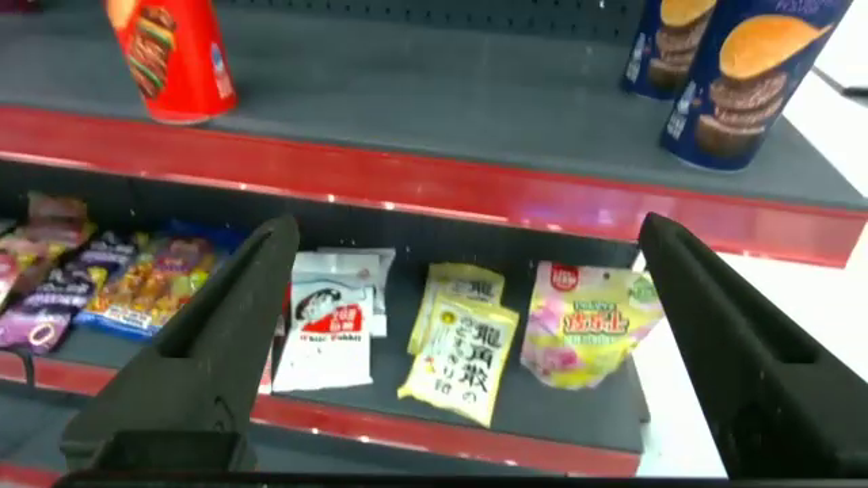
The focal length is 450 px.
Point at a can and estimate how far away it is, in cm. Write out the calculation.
Pixel: (766, 34)
Opposite edges: (702, 39), (790, 95)
Size in pixels = √((790 − 702)² + (95 − 39)²) = 104 px
Physical size ≈ 6.5 cm
Depth = focal length × physical size ÷ size in pixels = 450 × 6.5 ÷ 104 = 28.1 cm
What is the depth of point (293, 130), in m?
0.322
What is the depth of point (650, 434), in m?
1.219
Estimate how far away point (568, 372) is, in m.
0.640
